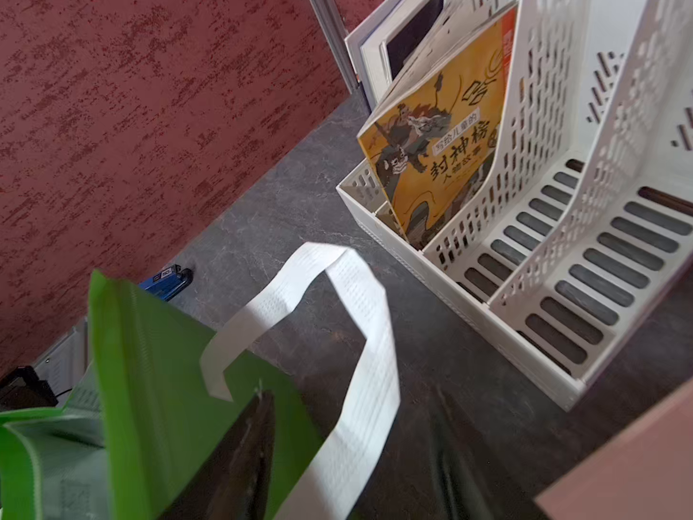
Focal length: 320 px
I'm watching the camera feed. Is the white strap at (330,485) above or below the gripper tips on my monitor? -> Below
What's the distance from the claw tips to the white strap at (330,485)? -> About 0.06 meters
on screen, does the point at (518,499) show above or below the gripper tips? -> Below
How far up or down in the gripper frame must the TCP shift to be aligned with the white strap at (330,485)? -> Down by 0.06 meters
